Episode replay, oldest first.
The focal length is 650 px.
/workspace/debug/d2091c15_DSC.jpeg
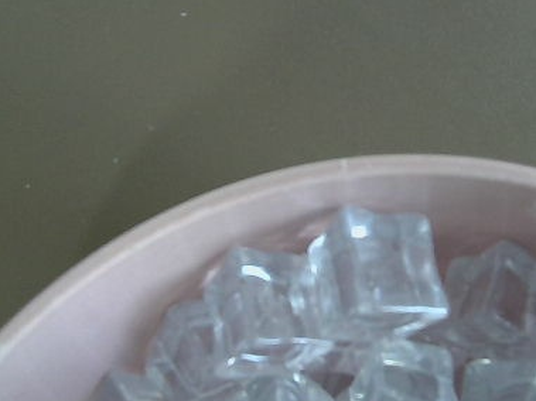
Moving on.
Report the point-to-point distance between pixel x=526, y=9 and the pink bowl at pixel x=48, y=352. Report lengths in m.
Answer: Approximately 0.19m.
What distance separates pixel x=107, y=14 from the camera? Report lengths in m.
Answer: Approximately 0.23m.
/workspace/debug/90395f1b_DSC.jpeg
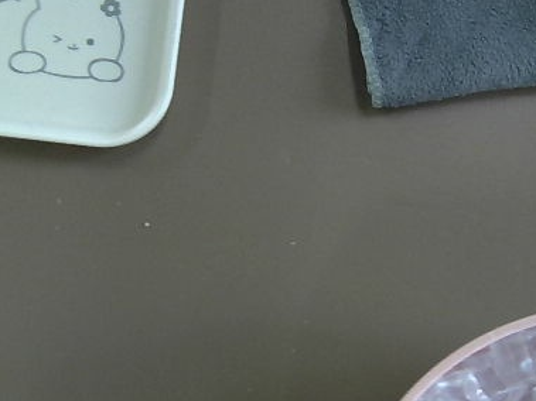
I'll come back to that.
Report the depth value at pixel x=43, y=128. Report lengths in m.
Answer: Approximately 0.35m.
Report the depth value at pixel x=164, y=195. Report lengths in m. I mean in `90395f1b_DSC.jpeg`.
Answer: Approximately 0.34m.
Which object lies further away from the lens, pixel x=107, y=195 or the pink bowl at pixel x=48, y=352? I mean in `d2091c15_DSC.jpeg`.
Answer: Pixel x=107, y=195.
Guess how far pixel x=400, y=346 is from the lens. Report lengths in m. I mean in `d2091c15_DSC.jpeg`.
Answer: Approximately 0.15m.
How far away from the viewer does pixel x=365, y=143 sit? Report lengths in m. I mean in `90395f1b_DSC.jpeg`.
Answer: Approximately 0.33m.
